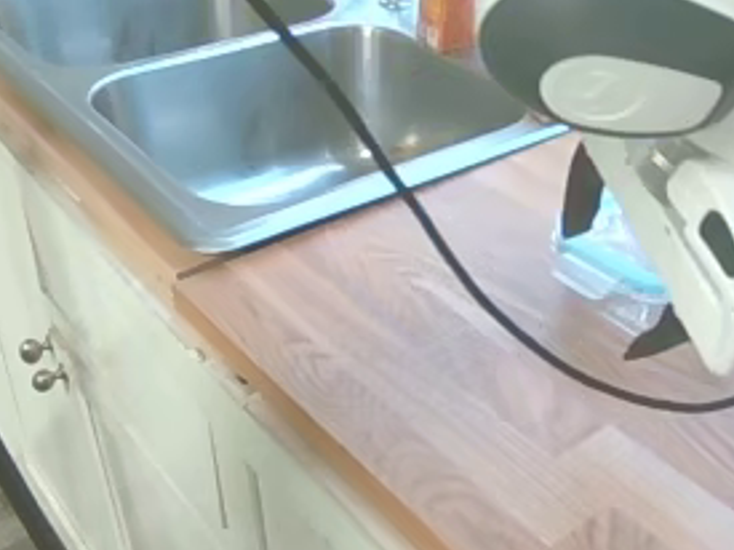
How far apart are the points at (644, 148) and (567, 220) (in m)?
0.177
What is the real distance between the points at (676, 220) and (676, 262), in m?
0.023
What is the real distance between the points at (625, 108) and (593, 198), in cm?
22.8
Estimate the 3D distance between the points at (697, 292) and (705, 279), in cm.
0.9
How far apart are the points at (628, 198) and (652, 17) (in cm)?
20.6
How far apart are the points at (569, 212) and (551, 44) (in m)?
0.284
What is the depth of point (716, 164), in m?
0.471
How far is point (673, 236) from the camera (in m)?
0.543
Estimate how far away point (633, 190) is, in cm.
56.9
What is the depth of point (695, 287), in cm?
53.7
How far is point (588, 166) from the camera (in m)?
0.625
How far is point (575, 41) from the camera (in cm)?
38.2
